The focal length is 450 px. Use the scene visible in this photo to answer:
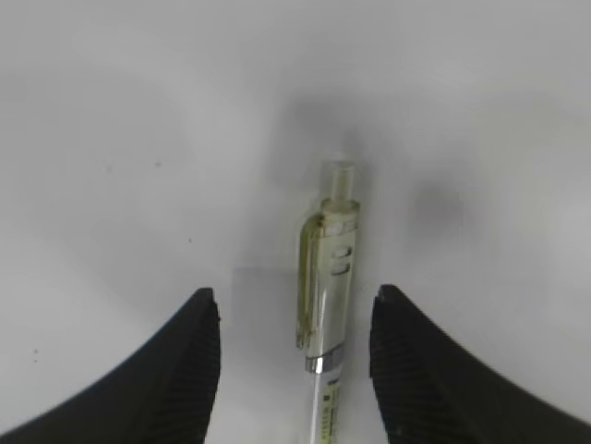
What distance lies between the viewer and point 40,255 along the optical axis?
13.8 centimetres

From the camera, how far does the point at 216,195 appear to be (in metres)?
0.13

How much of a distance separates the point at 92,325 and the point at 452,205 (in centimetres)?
11.6

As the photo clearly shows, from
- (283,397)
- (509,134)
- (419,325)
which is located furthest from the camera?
(283,397)

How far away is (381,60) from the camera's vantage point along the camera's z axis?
115mm

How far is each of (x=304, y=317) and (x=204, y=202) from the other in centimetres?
4.4

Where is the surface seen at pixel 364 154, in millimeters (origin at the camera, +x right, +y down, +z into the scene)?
(18, -13, 123)

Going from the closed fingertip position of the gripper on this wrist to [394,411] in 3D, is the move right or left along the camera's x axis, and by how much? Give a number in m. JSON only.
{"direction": "right", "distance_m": 0.022}

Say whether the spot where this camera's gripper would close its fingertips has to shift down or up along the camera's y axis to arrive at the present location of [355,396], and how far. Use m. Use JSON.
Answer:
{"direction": "down", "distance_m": 0.037}

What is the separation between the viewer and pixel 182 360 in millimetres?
85

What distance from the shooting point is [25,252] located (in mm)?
138

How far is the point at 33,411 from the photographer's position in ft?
0.52

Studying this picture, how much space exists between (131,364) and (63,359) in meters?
0.09

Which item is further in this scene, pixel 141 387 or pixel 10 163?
pixel 10 163

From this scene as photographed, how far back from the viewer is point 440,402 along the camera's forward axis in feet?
0.23

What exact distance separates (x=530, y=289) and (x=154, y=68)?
4.81 inches

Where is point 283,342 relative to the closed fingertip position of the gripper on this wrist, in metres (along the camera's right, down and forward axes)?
(-0.003, 0.018, 0.022)

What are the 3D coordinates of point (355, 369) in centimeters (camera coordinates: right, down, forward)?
(1.9, 5.3, 14.5)

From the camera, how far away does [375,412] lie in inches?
5.91

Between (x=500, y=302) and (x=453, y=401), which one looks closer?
(x=453, y=401)

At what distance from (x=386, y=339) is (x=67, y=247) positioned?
3.81 inches

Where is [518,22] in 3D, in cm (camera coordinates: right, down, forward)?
(5.4, -4.4, 11.1)

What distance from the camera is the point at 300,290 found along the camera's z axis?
13.1 centimetres

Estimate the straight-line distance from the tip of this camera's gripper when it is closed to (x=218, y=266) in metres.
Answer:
0.03

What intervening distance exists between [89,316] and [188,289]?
3.4 centimetres

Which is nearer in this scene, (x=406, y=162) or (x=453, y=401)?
(x=453, y=401)

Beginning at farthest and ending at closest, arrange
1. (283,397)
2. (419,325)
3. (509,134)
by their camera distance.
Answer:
(283,397)
(509,134)
(419,325)
